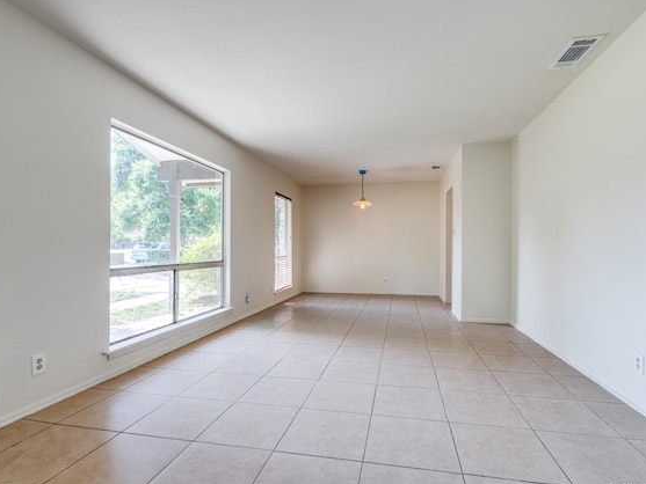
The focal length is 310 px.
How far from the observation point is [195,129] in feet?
12.9

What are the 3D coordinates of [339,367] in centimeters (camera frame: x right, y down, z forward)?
(16, 119, 296)

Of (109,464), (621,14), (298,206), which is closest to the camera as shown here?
(109,464)

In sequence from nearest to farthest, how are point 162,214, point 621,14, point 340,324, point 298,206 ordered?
point 621,14, point 162,214, point 340,324, point 298,206

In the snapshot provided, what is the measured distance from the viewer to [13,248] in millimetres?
2121

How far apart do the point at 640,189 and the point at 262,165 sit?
5076 mm

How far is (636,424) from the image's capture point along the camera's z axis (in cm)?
190

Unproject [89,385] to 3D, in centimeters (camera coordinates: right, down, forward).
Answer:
(-187, 115, 261)

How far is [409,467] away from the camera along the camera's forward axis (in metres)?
1.59

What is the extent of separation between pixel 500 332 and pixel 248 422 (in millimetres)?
3473

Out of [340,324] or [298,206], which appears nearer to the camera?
[340,324]

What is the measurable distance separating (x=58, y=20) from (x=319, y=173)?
4.70 meters

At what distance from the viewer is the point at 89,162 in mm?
2619

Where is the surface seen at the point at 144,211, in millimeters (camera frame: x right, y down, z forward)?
(-1801, -311, 3268)

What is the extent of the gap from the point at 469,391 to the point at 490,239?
9.29 ft

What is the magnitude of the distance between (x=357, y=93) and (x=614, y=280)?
2751 mm

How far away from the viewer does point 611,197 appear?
2.34 meters

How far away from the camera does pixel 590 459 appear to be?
5.26 ft

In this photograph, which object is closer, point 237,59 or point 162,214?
point 237,59

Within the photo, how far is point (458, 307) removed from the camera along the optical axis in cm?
487

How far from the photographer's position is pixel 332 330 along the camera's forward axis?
14.2 ft

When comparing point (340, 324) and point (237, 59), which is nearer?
point (237, 59)

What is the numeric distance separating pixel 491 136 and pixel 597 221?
2.23 meters
